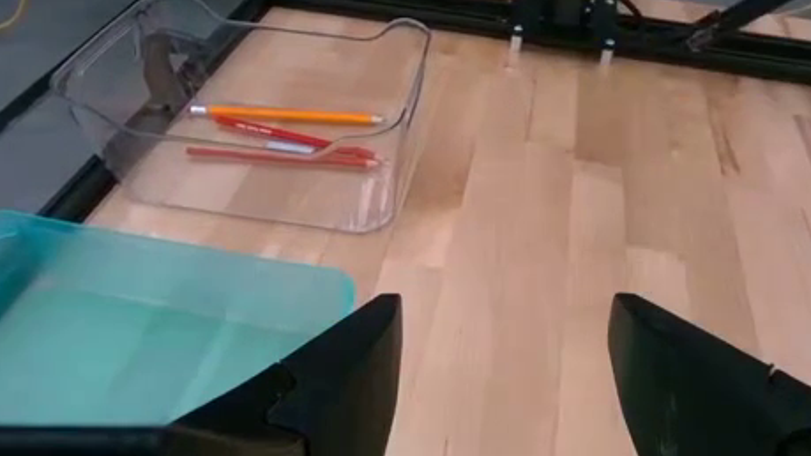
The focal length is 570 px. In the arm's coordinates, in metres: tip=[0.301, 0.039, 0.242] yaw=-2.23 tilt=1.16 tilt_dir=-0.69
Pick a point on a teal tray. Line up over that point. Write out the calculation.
Teal tray: pixel (69, 326)
Spot straight below the gripper: below the picture
Gap right in the picture ≈ -0.258 m
Gap up in the picture ≈ 0.163 m
Picture right, in the arm's axes = (cos(yaw), sin(yaw)) = (cos(-2.23), sin(-2.23)) = (-0.612, -0.790)
Picture up, in the arm's axes = (-sin(yaw), cos(yaw)) = (0.790, -0.612)
Move = gap right × picture right + gap up × picture up = -0.258 × (-0.612, -0.790) + 0.163 × (0.790, -0.612) = (0.287, 0.104) m
New position = tip + move = (0.301, 0.039) + (0.287, 0.104) = (0.588, 0.143) m
Distance to move = √(0.287² + 0.104²) = 0.305 m
Already lined up (within 0.02 m)? 0.305 ≥ 0.02, so no
